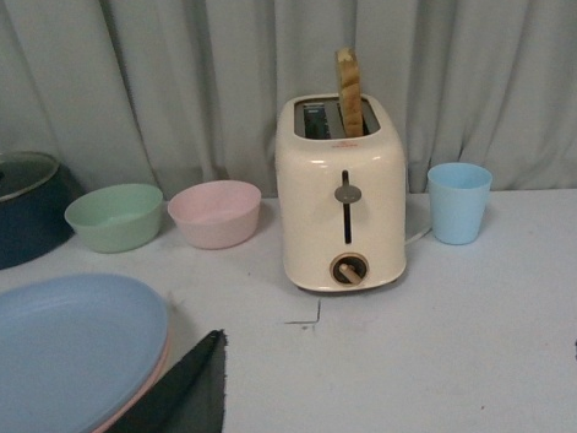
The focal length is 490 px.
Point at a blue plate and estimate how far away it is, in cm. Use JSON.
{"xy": [50, 356], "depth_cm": 45.5}
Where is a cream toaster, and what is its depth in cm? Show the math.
Location: (341, 187)
Edge pixels: (278, 193), (405, 191)
Span in the image = sqrt((405 - 278)^2 + (193 - 191)^2) = 127 px
Actual span ≈ 12.4 cm
Depth = focal length * actual span / span in the image = 490 * 12.4 / 127 = 47.8 cm
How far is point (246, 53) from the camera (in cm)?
59.4
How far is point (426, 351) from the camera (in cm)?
45.3
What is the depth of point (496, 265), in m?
0.569
